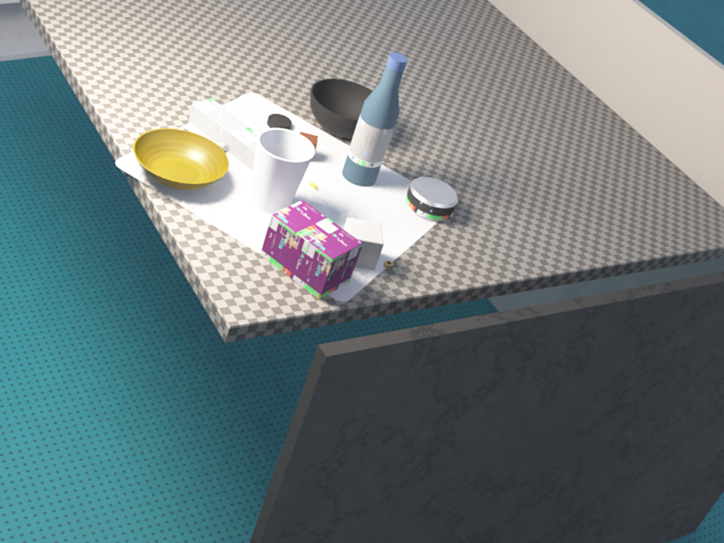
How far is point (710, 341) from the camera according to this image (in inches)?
67.93

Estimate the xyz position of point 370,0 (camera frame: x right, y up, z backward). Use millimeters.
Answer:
(18, 610, -2444)

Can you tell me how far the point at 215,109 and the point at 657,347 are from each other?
0.811m

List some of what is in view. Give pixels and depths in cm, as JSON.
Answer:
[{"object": "box", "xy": [225, 130], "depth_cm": 177.8}, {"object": "cap", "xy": [278, 121], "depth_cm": 189.2}]

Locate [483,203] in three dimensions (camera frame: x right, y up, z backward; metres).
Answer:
(0.212, 0.119, -1.895)

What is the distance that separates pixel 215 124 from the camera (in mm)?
1789

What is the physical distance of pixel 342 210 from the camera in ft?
5.754

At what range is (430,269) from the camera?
5.559ft

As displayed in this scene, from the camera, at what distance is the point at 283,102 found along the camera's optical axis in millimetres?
1973

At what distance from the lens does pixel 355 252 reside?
5.126 ft

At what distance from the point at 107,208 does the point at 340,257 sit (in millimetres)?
1250

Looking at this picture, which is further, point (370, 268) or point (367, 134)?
point (367, 134)

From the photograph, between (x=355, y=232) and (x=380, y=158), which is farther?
(x=380, y=158)

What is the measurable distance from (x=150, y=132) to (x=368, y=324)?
98.7 centimetres

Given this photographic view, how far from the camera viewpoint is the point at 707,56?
2.139 meters

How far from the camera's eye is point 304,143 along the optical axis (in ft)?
5.517

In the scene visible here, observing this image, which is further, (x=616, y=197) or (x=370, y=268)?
(x=616, y=197)

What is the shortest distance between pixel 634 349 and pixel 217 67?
922 mm
